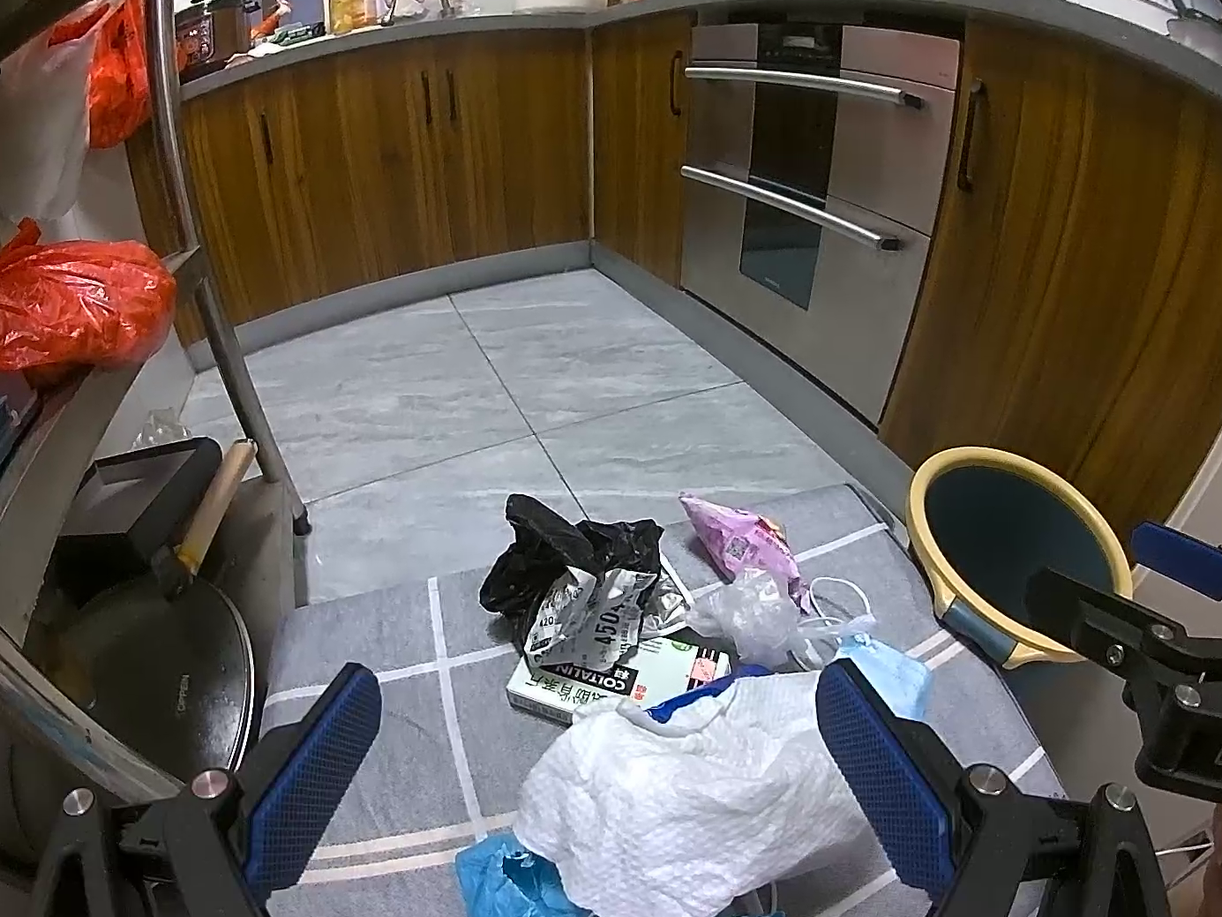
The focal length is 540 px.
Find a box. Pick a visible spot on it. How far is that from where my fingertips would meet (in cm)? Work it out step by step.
Where the fingertips would meet: at (591, 662), depth ≈ 13.1 cm
Box: at (655, 672), depth ≈ 33.3 cm
Forward = object depth - fingertip depth = 33.3 - 13.1 = 20.2 cm
Right of the fingertips ≈ 4.0 cm
Down from the fingertips ≈ 6.1 cm
Straight-line distance = √(forward² + right² + down²) = √(20.2² + 4.0² + 6.1²) = 21.5 cm
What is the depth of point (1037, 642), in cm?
29.9
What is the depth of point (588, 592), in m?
0.31
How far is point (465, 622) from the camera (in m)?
0.38
